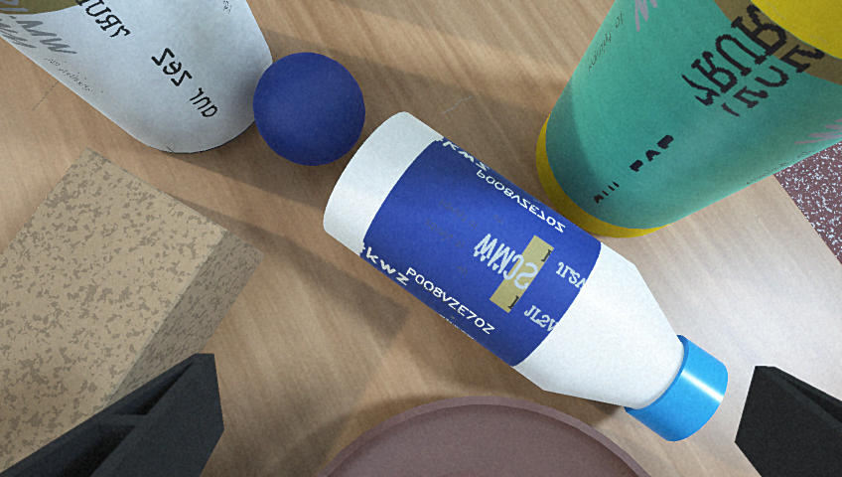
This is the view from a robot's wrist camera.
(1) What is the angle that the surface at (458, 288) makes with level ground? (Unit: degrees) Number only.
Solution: 44
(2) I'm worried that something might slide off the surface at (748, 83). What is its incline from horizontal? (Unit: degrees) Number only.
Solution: 90
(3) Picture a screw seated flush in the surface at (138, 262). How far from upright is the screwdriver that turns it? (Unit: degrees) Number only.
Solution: 0
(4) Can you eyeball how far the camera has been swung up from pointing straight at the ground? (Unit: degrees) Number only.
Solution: 13
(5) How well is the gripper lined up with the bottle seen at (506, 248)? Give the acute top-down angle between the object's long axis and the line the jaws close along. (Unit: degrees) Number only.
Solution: 35
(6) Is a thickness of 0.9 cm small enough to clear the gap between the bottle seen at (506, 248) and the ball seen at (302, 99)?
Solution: yep
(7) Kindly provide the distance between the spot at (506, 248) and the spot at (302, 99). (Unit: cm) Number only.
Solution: 8.2
